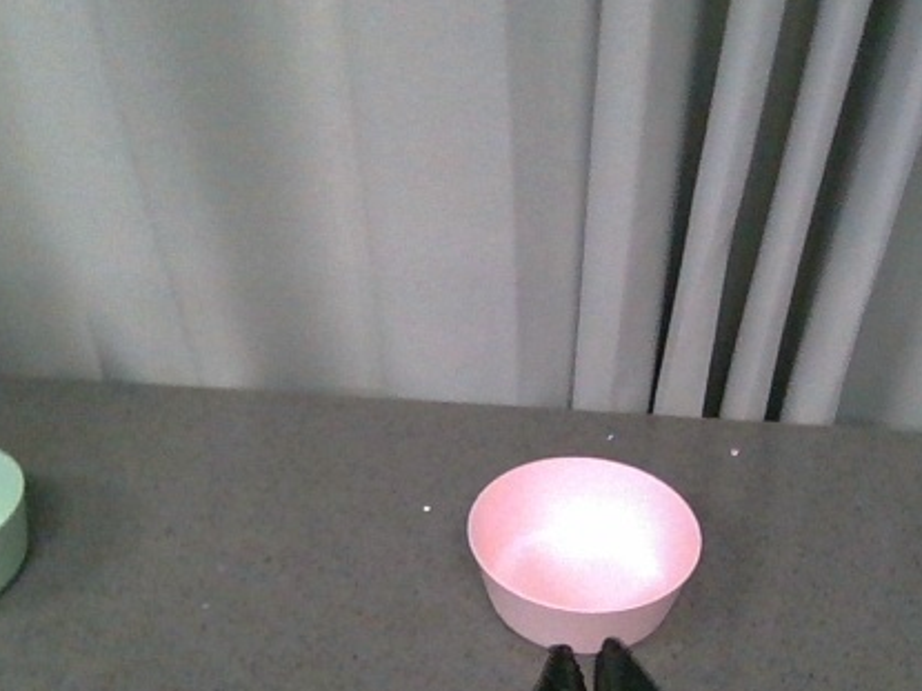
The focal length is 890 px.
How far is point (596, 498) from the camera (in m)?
0.503
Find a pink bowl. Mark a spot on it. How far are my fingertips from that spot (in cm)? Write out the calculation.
Where the fingertips would meet: at (583, 667), depth ≈ 10.0 cm
Pink bowl: at (585, 545), depth ≈ 50.3 cm
Forward = object depth − fingertip depth = 50.3 − 10.0 = 40.3 cm
Right of the fingertips ≈ 3.3 cm
Down from the fingertips ≈ 2.1 cm
Distance = √(forward² + right² + down²) = √(40.3² + 3.3² + 2.1²) = 40.5 cm
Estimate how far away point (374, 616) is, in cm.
46.2
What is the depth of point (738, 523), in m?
0.528
